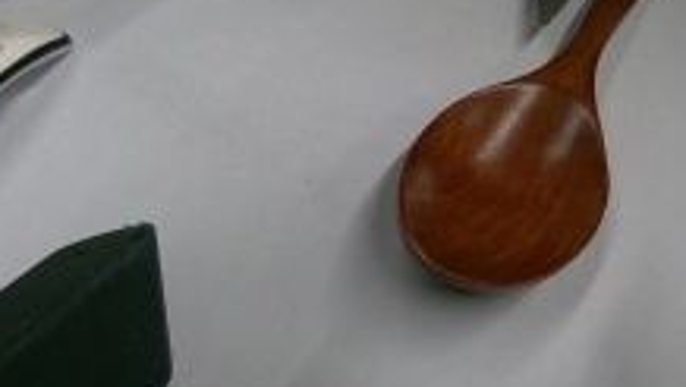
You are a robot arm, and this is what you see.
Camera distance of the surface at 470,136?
Maybe 14.1 centimeters.
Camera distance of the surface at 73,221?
Maybe 14.4 centimeters.
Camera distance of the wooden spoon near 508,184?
Maybe 13.4 centimeters.
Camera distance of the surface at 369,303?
Maybe 13.5 centimeters.
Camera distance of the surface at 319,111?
Maybe 16.6 centimeters.
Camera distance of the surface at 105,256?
Maybe 8.1 centimeters.
